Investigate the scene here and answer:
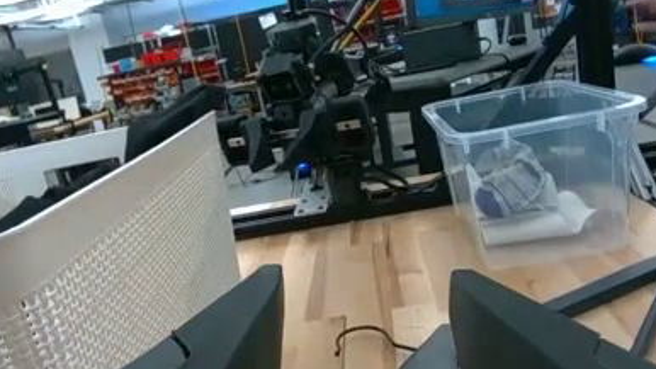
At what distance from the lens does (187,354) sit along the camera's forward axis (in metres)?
0.068

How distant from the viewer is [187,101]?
1.587ft

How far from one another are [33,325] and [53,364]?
0.022m

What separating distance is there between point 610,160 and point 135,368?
0.553 metres

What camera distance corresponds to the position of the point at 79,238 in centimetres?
21.9

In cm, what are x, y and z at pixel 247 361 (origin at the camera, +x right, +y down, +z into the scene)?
(-1.1, 2.4, 7.4)

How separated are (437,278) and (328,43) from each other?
0.335m

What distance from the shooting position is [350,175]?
817mm

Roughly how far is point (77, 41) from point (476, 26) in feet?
16.456

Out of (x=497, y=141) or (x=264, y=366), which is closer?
(x=264, y=366)

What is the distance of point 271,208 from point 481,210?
1.315 ft

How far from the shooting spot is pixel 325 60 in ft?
2.320

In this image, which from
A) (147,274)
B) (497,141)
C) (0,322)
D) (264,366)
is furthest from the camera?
(497,141)

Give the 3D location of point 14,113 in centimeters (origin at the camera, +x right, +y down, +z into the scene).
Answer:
(-216.4, -49.3, 373.5)

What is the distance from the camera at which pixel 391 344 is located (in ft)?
1.606

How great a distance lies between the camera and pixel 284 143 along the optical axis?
660mm

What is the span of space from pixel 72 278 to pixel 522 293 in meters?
0.425

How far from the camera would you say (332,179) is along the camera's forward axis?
2.686 ft

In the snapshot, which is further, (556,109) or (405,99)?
(405,99)

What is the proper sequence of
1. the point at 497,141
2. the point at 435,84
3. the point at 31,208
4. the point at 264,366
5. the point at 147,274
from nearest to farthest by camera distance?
the point at 264,366
the point at 147,274
the point at 31,208
the point at 497,141
the point at 435,84

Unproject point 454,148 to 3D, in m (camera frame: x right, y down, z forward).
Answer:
(0.128, -0.036, 0.562)

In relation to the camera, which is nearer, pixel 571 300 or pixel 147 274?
pixel 147 274

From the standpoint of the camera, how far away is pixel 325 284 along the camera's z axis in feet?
2.077
